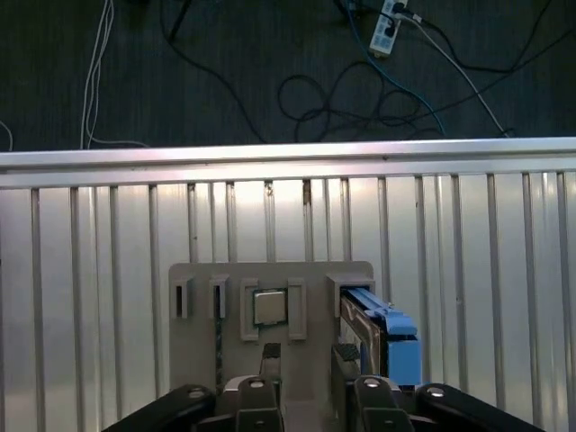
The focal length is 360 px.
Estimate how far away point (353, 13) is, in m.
1.229
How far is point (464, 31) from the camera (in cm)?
126.0
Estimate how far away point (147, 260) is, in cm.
36.6
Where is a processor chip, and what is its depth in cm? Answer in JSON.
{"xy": [268, 309], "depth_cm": 35.2}
